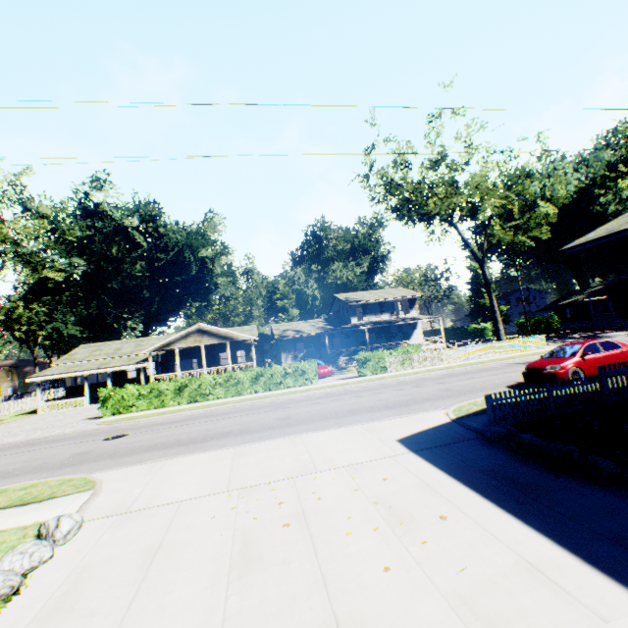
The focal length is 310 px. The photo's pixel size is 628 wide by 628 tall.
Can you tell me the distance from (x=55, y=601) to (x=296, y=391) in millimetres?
17120

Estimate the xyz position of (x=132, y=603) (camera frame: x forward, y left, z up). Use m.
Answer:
(4.12, 2.37, -3.80)

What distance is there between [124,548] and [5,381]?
96.4 metres

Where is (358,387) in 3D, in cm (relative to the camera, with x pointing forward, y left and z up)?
(2019, -287, -470)

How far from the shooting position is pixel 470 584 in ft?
12.2

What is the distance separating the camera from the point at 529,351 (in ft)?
87.2

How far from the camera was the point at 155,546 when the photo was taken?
17.6 feet

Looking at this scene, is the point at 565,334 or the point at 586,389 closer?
the point at 586,389

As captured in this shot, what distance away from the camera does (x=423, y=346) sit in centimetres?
3903

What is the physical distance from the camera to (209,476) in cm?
811

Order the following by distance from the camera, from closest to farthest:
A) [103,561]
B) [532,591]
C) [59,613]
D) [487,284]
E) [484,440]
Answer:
[532,591], [59,613], [103,561], [484,440], [487,284]

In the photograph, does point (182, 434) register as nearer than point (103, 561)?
No

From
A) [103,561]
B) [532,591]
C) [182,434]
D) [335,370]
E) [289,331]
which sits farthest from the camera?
[289,331]

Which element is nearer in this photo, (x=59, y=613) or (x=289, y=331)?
(x=59, y=613)

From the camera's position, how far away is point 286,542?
16.4ft

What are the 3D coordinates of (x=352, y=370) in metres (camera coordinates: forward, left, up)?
(31.47, -3.88, -5.65)

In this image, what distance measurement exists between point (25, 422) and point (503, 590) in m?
32.6

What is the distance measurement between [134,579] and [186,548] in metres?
0.79

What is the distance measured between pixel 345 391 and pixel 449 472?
41.7 feet

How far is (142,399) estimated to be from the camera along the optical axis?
2133 centimetres

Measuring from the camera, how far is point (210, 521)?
19.5 ft

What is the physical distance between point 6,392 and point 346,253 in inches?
3308

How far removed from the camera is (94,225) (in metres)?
56.9
